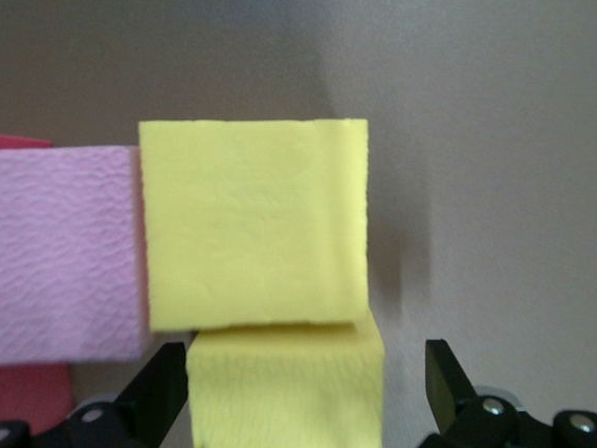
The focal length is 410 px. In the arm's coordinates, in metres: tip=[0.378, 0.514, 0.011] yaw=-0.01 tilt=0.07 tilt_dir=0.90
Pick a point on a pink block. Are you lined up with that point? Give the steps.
Pink block: at (71, 296)
Where the gripper would land: (306, 345)
Gap right in the picture ≈ -0.063 m
Gap up in the picture ≈ 0.036 m
Picture right, in the arm's axes = (cos(yaw), sin(yaw)) = (cos(-0.01), sin(-0.01)) = (1.000, -0.010)
Picture up, in the arm's axes = (-sin(yaw), cos(yaw)) = (0.010, 1.000)
Move = gap right * picture right + gap up * picture up = -0.063 * (1.000, -0.010) + 0.036 * (0.010, 1.000) = (-0.063, 0.037) m
New position = tip + move = (0.378, 0.514) + (-0.063, 0.037) = (0.315, 0.551) m
Distance to move = sqrt((-0.063)^2 + 0.037^2) = 0.073 m
Lined up (within 0.02 m)? 0.073 >= 0.02, so no
